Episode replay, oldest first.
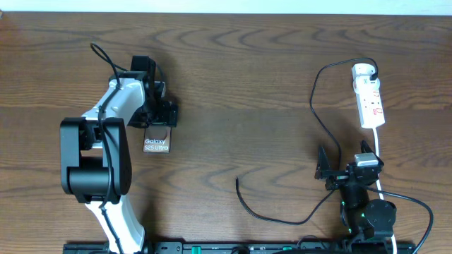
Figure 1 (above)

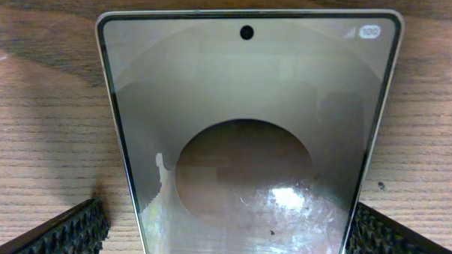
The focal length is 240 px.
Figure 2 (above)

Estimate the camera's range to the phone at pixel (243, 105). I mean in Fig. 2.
75 millimeters
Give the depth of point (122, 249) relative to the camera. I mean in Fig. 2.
106 millimeters
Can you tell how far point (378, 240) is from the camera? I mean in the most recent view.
73 millimeters
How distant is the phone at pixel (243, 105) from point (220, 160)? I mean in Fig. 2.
21 millimeters
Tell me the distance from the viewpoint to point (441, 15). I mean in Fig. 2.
67 millimeters
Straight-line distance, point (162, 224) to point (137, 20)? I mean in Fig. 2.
74 millimeters
